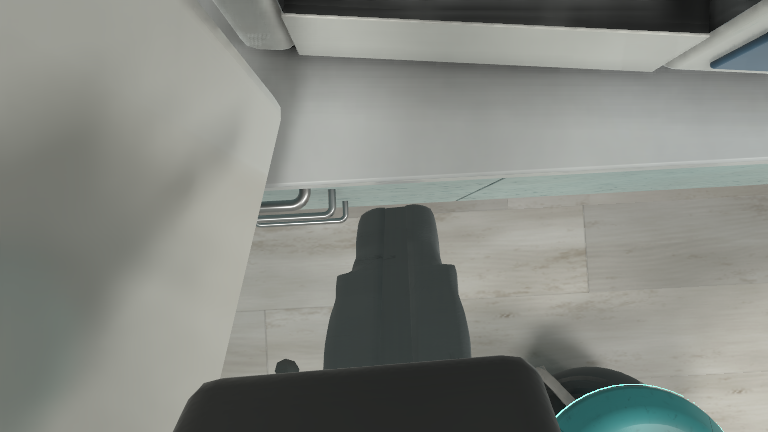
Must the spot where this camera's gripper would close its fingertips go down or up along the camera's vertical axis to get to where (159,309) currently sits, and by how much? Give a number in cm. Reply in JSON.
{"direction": "down", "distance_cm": 3.0}

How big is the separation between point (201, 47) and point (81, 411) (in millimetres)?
121

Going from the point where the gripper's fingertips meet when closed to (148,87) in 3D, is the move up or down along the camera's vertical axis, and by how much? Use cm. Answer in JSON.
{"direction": "up", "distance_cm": 4.2}

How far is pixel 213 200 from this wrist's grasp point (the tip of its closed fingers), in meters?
0.11

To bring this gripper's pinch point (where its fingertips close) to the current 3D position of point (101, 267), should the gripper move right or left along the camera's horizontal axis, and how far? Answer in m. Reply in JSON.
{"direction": "left", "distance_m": 0.083}

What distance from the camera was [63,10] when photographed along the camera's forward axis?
0.385ft

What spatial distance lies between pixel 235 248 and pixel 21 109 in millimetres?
192

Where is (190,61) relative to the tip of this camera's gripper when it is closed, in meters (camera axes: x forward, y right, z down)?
(0.019, -0.068, -0.056)

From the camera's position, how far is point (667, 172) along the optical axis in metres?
0.76

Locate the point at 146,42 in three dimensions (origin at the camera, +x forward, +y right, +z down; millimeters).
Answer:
(155, -65, -48)

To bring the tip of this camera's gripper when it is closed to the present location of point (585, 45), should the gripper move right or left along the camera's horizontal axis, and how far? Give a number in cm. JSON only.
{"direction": "right", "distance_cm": 11.7}

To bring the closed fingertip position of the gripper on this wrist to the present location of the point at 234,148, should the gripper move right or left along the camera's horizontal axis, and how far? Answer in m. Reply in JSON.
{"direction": "left", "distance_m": 0.072}

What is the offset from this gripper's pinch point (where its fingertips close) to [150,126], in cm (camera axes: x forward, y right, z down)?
(0.0, -7.4, -3.2)

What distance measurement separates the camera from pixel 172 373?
0.24 m

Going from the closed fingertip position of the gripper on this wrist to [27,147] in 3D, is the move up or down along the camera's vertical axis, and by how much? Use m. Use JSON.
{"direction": "up", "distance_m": 0.019}

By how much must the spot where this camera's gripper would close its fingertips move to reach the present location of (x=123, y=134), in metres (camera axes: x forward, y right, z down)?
(-0.015, -0.075, -0.027)

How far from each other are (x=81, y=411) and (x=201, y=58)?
11.9 centimetres

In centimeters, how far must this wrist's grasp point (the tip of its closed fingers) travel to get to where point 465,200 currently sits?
103.8

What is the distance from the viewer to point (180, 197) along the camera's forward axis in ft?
0.67

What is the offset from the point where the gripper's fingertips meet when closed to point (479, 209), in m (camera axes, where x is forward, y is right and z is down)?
(1.131, 0.215, -0.020)
